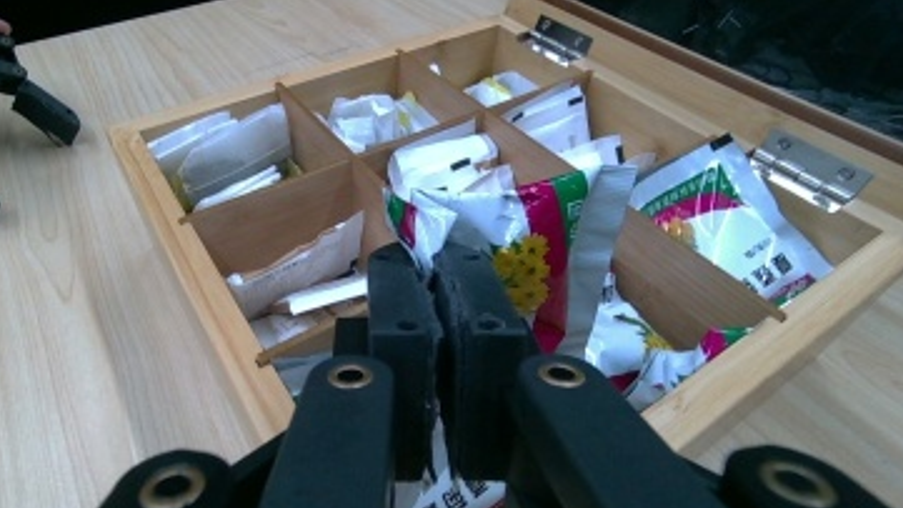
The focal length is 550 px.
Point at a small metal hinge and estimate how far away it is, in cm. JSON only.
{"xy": [794, 166], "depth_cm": 21.8}
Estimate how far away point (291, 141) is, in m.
0.27
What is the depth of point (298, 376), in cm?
15.3
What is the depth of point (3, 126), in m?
0.37
